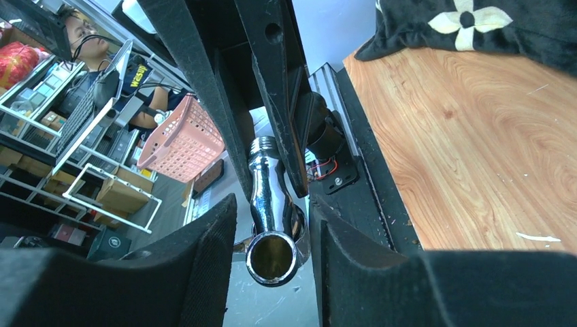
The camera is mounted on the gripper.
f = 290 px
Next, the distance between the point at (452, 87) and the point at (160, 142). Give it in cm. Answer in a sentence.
The distance of the point at (452, 87) from the point at (160, 142) is about 96.8 centimetres.
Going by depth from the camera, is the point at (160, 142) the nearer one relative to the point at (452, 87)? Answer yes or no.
no
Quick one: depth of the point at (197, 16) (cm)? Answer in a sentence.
The range from the camera to the point at (197, 16) is 13.6 centimetres.
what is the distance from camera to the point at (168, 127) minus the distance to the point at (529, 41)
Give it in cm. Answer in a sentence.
In this image, the point at (168, 127) is behind the point at (529, 41) by roughly 69.8 centimetres.
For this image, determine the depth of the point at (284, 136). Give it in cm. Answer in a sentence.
The depth of the point at (284, 136) is 14.2 centimetres.
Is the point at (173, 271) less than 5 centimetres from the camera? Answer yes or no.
no
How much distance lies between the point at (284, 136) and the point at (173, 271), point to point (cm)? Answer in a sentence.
The estimated distance from the point at (173, 271) to the point at (284, 136) is 9.0 centimetres.
